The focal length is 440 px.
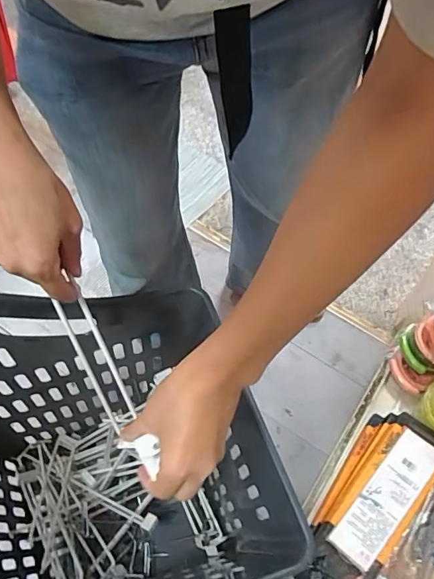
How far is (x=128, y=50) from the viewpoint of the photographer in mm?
484

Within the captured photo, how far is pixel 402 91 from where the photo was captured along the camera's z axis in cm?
27.1

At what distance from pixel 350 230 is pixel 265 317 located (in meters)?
0.076

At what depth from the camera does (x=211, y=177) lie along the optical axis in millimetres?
1376

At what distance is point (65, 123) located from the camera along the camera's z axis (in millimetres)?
539

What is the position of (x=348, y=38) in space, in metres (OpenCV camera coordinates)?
(0.133, -0.254, 0.542)

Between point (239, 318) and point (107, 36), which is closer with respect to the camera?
point (239, 318)

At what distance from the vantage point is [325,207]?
0.306 metres

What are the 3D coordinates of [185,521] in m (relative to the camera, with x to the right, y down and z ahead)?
(-0.063, 0.449, 0.774)

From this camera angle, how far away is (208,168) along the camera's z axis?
4.546ft

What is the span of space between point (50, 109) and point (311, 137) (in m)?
0.336

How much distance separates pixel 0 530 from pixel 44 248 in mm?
543

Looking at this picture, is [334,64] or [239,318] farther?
[334,64]

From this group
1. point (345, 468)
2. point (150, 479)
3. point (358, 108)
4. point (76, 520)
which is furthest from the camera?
point (345, 468)

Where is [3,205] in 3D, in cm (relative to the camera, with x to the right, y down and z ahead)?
(-16.2, -5.9, 33.3)

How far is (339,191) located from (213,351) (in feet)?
0.434

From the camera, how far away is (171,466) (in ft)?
1.039

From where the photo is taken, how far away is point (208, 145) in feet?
4.744

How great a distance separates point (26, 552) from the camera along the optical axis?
655 mm

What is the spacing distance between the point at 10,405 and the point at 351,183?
59.6cm

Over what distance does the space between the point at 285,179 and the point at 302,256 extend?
0.426 metres

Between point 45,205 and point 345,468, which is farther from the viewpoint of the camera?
point 345,468

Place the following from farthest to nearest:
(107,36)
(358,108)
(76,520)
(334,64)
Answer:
(76,520)
(334,64)
(107,36)
(358,108)
